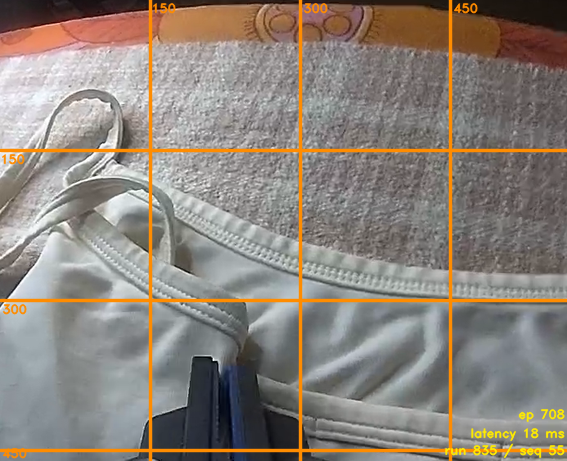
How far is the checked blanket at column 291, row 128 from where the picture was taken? 7.0 inches
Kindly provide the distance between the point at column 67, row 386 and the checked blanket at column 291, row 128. 4.5 inches
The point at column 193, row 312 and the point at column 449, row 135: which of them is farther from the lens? The point at column 449, row 135
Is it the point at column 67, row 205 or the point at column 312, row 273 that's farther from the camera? The point at column 67, row 205
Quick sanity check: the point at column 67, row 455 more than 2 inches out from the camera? Yes
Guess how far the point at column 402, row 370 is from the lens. 5.1 inches
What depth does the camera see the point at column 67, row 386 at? 5.2 inches
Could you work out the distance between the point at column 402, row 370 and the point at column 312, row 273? 1.5 inches
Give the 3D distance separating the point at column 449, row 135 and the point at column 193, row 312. 4.0 inches
